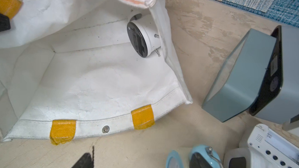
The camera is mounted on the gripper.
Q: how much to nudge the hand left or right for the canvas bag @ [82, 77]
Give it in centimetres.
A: It comes to 14 cm left.
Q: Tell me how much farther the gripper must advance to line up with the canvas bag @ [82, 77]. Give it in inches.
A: 9 in along the approach axis.
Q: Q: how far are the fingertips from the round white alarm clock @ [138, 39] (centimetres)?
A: I estimate 26 cm.
